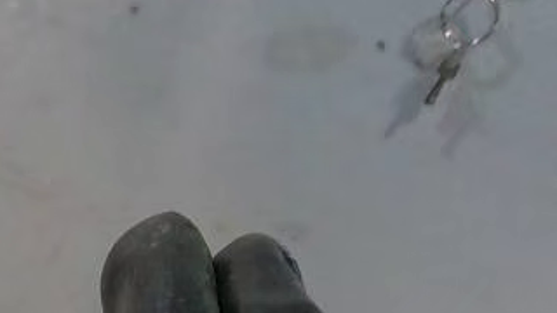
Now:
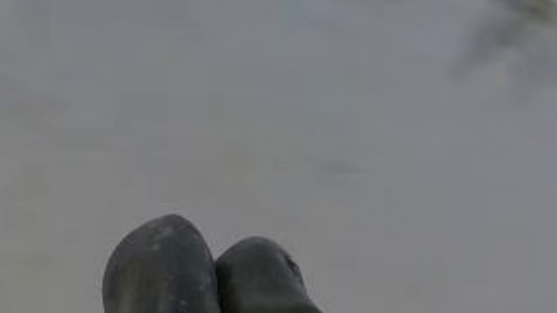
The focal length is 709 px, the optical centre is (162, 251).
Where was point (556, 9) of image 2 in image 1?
[467, 69]
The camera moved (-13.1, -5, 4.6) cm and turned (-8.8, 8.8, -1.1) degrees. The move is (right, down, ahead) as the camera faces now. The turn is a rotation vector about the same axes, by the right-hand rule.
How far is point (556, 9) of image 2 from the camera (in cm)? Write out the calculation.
In image 1: (467, 69)
Lens distortion: small
With the camera's turn undone = (467, 69) rotated by (8.8, -8.8, 1.1) degrees = (361, -35)
Parallax in x = 361 - 556 = -195 px
Pixels from centre = 361 - 162 = 199 px
Depth = (focal length * move right - pixels from centre * move ahead) / parallax = (709 * (-13.1) - 199 * 4.6) / (-195) = (-9287.9 - 915.4) / (-195) = -10203.3 / (-195) = 52.3 cm
